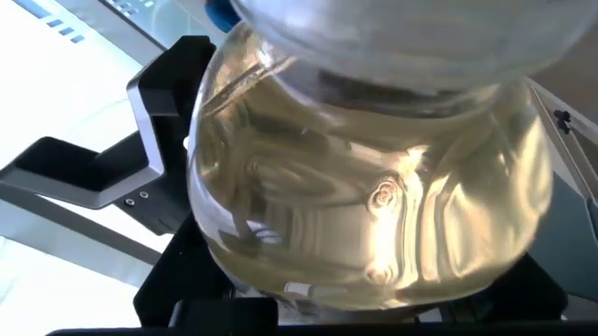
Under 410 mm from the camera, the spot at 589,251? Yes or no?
no
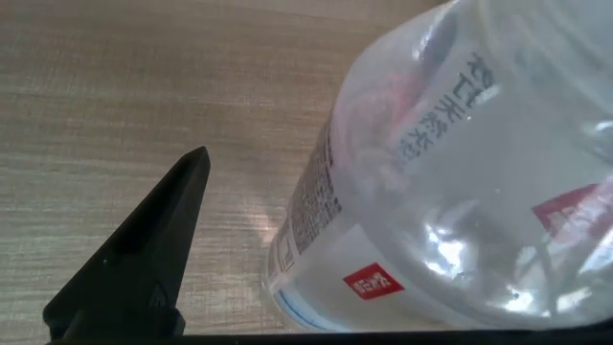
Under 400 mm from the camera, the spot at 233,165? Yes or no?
yes
